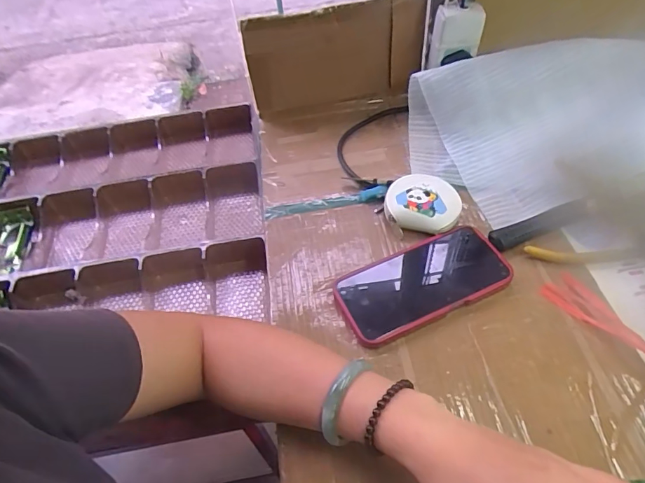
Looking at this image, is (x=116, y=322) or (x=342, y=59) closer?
(x=116, y=322)

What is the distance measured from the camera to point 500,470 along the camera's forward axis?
245 mm

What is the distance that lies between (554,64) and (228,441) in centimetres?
91.0

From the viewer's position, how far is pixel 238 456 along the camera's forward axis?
3.118ft

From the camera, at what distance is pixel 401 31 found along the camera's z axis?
0.59 m

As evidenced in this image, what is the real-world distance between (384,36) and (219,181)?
315 millimetres

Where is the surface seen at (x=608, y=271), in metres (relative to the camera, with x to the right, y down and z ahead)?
(0.279, 0.030, 0.430)

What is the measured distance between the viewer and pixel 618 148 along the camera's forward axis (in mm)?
456

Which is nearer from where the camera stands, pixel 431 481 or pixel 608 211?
pixel 431 481

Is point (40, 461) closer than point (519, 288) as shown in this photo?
Yes

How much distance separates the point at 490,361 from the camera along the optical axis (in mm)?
385

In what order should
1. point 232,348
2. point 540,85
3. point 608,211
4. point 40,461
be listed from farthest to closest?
point 540,85
point 608,211
point 232,348
point 40,461

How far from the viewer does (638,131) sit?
0.45 m

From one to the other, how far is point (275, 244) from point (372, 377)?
0.22 m

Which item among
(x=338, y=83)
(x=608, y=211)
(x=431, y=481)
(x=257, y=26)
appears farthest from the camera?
(x=338, y=83)

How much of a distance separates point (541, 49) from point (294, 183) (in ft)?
1.06

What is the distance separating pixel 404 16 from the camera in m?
0.57

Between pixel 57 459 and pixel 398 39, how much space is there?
0.58 metres

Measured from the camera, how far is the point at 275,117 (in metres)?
0.64

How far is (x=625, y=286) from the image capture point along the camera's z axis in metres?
0.42

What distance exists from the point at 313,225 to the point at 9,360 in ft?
1.04

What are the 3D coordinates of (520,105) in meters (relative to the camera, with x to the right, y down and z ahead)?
(0.227, -0.156, 0.505)

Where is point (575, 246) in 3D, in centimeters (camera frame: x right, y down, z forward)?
(25.5, 0.5, 44.5)
